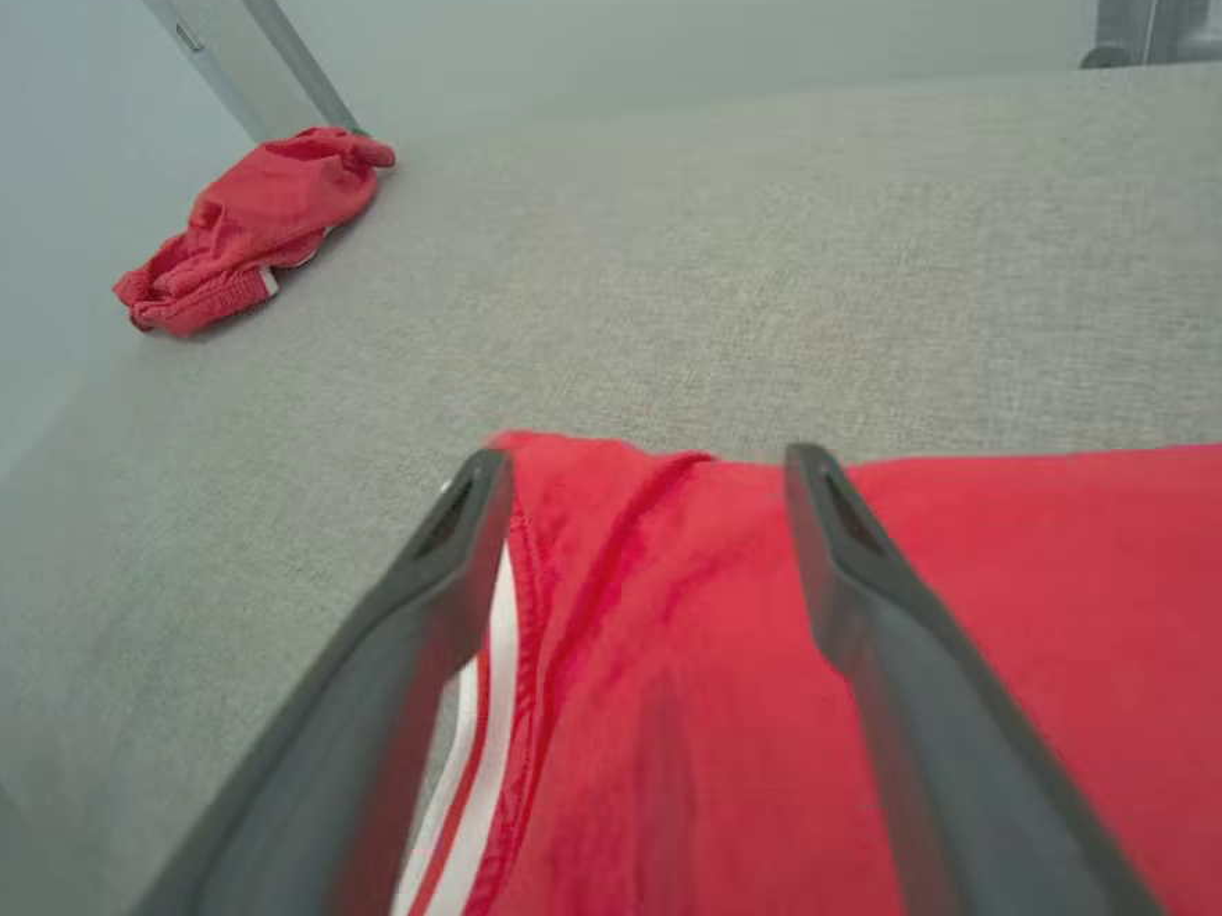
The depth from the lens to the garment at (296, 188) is 43.2 cm.
